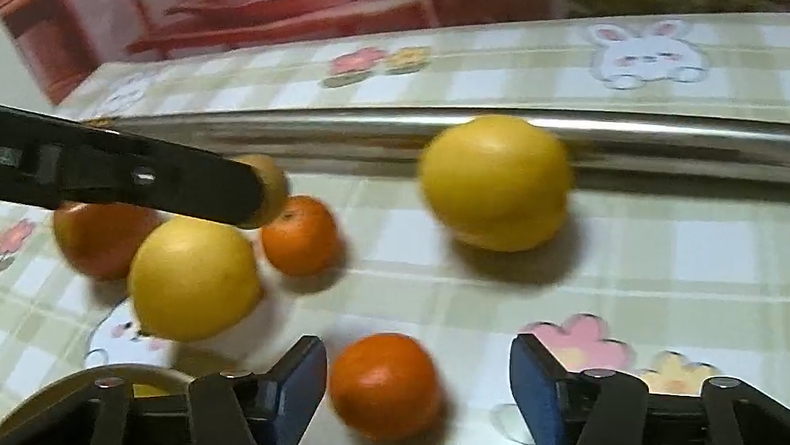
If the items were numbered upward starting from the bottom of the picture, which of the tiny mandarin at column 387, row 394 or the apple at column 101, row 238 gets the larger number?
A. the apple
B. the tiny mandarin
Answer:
A.
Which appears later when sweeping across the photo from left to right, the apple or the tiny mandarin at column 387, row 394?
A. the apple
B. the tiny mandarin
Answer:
B.
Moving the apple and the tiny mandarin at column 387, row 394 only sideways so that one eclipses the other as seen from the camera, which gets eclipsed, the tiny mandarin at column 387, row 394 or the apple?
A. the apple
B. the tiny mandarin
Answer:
A.
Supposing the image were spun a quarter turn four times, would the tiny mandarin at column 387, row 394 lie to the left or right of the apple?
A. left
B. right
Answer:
B.
